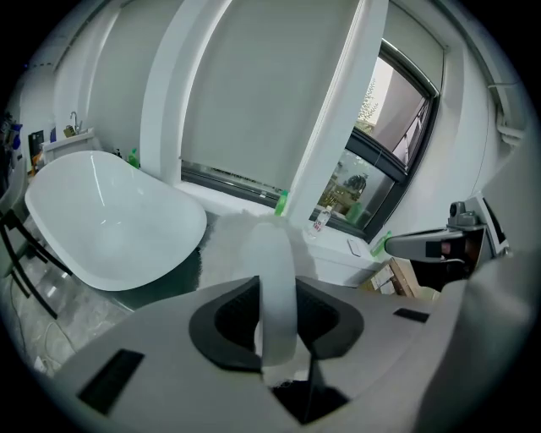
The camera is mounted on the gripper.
Which is further off, the point at (234, 195) or the point at (219, 206)? Format: JSON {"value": "point at (234, 195)"}
Q: distance between the point at (232, 182) and the point at (357, 243), in centimetres? Format: JSON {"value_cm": 109.1}
Compute the depth of the point at (356, 210) in camera coordinates. [centimetres] Format: JSON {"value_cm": 117.3}
Determine whether the point at (332, 168) or the point at (234, 198) is closer to the camera. Format: JSON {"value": "point at (332, 168)"}
How far off is the point at (357, 243) from whoever took this picture, in centimetres? Format: JSON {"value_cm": 89.6}
